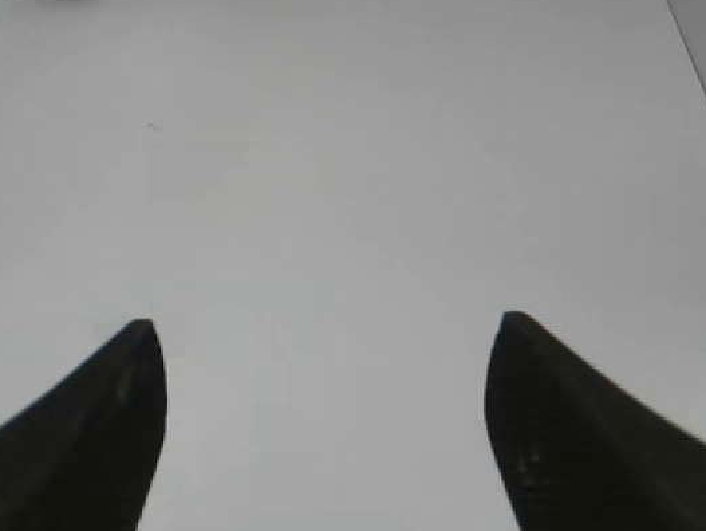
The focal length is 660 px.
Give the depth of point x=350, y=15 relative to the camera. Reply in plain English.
From the viewpoint of this photo, point x=350, y=15 is 51.2 centimeters away.
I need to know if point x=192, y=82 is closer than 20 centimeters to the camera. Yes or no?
no
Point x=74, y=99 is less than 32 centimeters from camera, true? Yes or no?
no
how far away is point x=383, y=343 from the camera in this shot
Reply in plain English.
By my estimate, point x=383, y=343 is 35.6 centimeters from the camera.
